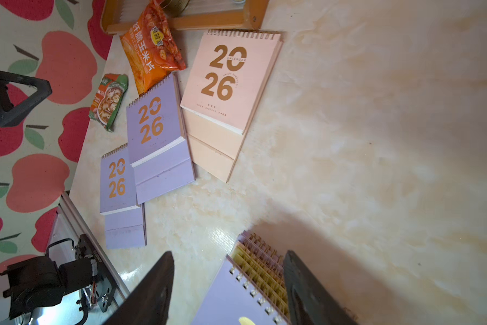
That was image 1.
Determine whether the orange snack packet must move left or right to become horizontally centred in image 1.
Right.

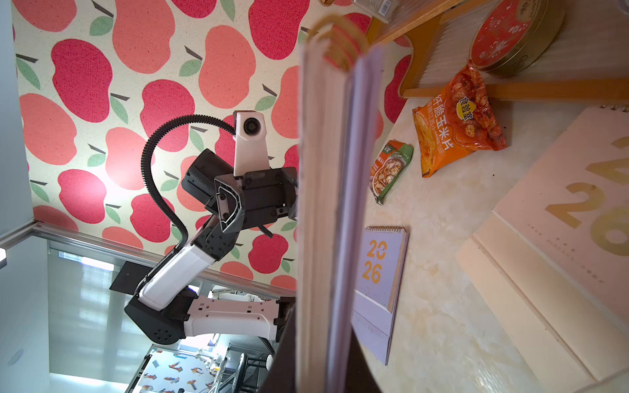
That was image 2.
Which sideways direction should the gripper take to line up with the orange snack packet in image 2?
Right.

